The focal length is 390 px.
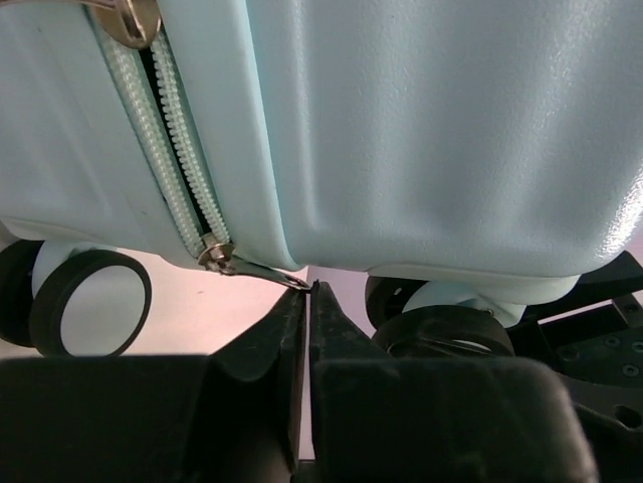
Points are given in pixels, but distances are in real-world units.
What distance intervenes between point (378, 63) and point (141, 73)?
4.9 centimetres

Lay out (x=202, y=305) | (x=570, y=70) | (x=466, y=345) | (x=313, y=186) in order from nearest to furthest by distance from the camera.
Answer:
(x=570, y=70) < (x=313, y=186) < (x=466, y=345) < (x=202, y=305)

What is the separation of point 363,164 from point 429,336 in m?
0.072

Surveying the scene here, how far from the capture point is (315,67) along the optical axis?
0.264 feet

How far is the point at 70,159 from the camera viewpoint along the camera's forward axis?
107 mm

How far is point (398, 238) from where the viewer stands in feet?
0.348

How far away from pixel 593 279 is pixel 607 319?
0.018m

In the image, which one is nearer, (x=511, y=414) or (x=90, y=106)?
(x=511, y=414)

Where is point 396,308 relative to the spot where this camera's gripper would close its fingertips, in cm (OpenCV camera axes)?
(3.7, 1.0, 2.0)

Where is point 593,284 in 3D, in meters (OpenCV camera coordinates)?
(0.119, 0.016, 0.173)

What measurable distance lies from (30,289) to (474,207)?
19.2cm

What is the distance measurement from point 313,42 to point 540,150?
5.4 centimetres

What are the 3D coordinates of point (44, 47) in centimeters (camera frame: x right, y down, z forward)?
(-5.9, -4.2, 8.2)

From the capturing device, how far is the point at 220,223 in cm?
11.0

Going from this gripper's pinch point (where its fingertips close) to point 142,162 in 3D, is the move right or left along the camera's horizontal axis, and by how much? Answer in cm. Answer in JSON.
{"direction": "left", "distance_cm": 3.9}

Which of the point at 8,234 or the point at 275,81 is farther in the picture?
the point at 8,234

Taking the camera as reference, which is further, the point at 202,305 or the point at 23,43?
the point at 202,305

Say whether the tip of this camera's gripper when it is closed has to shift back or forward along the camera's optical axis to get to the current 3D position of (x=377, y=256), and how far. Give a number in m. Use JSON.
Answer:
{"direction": "back", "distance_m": 0.038}

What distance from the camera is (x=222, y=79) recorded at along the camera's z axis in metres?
0.082

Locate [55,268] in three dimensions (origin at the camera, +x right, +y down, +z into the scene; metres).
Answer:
(-0.118, 0.009, 0.171)

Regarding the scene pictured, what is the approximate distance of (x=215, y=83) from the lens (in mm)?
83

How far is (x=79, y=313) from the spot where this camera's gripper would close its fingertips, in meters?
0.105

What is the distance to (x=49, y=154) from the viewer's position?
0.354 feet

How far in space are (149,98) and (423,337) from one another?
10.9 centimetres

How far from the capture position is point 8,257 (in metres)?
0.174

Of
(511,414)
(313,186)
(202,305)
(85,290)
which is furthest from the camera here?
(202,305)

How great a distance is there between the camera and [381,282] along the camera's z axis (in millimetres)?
160
